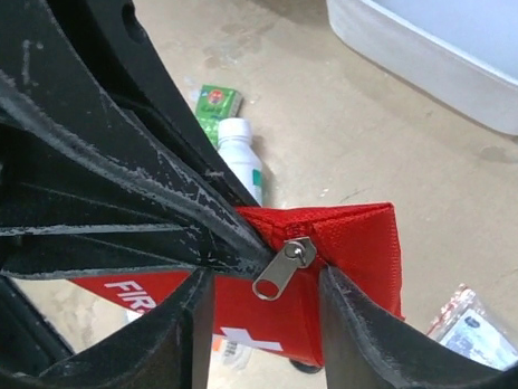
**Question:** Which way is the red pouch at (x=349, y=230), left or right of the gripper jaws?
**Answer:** Right

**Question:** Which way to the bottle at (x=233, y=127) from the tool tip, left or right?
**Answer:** Left

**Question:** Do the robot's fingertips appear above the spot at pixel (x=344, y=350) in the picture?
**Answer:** Yes

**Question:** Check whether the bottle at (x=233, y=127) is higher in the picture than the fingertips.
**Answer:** Yes

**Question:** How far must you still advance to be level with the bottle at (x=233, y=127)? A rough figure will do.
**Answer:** 24 cm

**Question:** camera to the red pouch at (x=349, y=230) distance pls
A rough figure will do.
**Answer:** 13 cm

